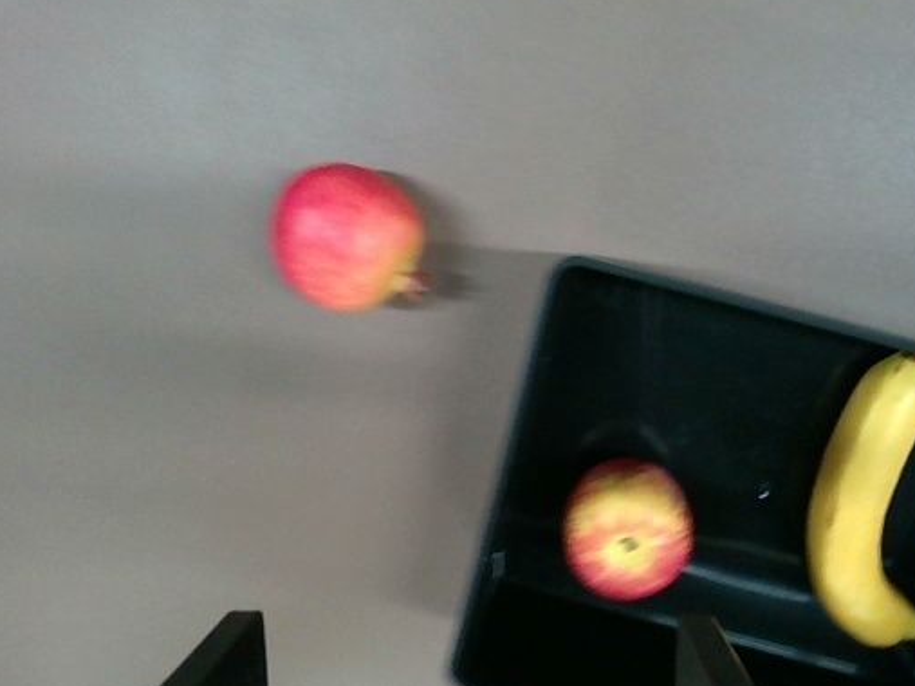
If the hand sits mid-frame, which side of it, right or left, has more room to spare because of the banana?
left
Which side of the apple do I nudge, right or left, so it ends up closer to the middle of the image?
right
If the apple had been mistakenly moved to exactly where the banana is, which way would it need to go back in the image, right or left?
left
